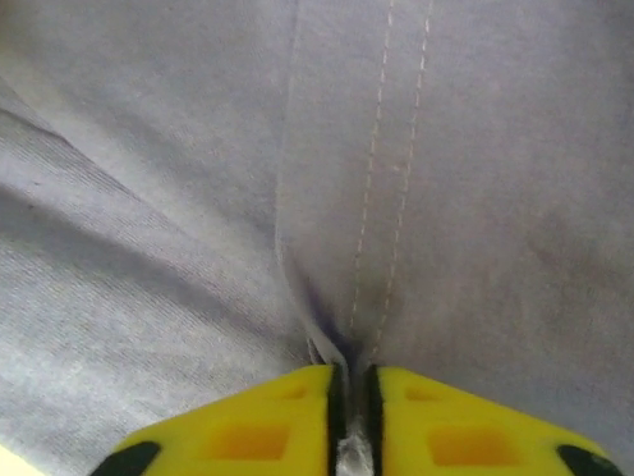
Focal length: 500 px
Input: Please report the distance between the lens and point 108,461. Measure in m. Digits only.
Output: 0.063
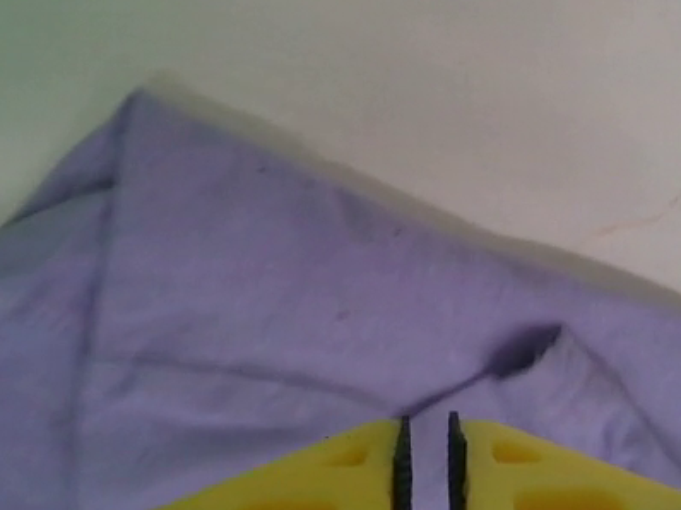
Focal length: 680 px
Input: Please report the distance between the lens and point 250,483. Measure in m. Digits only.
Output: 0.076
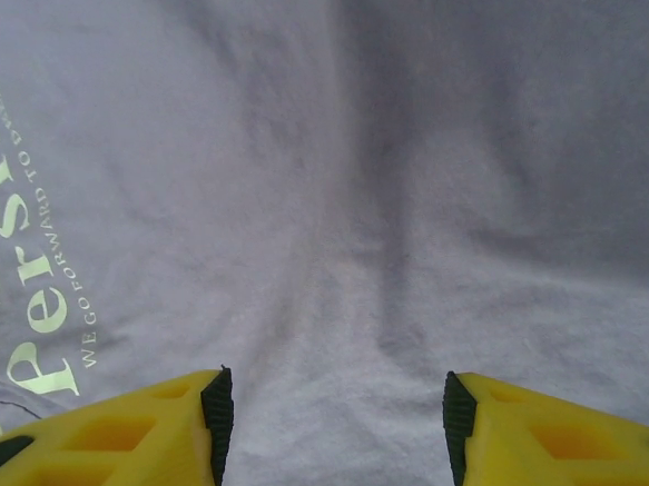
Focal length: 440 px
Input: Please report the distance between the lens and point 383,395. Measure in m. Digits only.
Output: 0.161
